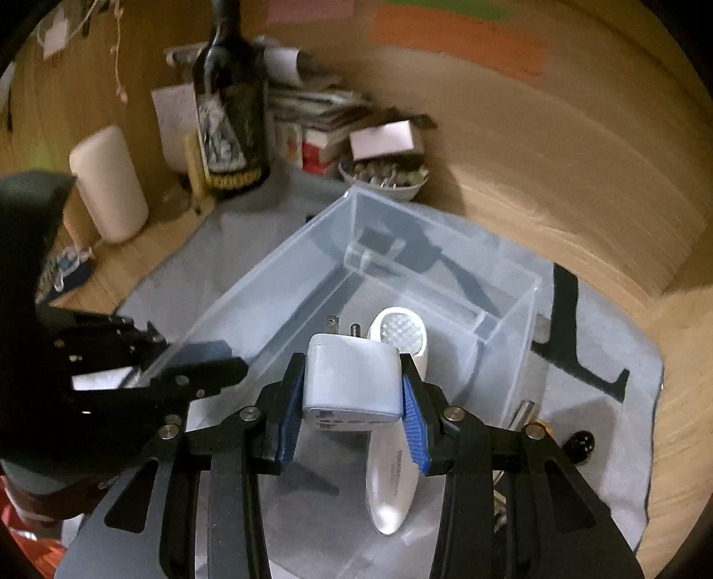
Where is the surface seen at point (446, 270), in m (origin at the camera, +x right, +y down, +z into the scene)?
(0.078, -0.021, 0.210)

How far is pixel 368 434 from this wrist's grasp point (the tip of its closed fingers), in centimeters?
6.9

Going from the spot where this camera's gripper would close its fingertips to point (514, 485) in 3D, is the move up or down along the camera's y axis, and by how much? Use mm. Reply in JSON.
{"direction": "down", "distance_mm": 18}

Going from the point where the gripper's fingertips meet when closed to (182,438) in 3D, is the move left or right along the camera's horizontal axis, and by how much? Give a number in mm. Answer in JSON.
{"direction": "left", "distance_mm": 52}

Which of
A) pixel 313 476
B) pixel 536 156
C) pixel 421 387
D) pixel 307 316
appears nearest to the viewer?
pixel 421 387

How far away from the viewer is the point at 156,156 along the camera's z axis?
30.5cm

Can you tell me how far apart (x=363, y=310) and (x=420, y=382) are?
136mm

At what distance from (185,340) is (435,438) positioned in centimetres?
12.3

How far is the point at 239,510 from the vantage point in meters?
0.04

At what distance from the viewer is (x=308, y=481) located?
0.477 feet

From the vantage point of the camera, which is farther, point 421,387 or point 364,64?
point 364,64

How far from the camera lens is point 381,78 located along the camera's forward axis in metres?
0.27

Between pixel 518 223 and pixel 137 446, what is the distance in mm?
424

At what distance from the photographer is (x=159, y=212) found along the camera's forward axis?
12.61 inches

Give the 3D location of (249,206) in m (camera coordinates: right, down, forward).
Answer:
(-0.112, -0.100, 0.283)

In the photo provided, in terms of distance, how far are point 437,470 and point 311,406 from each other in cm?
4.7

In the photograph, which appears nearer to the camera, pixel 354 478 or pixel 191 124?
pixel 354 478

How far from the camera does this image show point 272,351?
0.661 feet

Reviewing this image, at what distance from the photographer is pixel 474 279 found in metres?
0.20

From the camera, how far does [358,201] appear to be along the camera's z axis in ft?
0.70

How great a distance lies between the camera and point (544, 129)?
0.706ft

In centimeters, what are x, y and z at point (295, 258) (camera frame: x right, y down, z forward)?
(-3.6, -2.5, 18.1)

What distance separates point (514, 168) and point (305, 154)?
258 millimetres

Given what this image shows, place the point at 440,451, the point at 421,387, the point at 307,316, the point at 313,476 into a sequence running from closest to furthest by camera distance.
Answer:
1. the point at 440,451
2. the point at 421,387
3. the point at 313,476
4. the point at 307,316

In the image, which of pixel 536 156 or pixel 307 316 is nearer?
pixel 307 316

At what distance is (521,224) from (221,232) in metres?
0.38

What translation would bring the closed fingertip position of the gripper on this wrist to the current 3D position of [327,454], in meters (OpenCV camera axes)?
(-0.015, 0.067, 0.029)
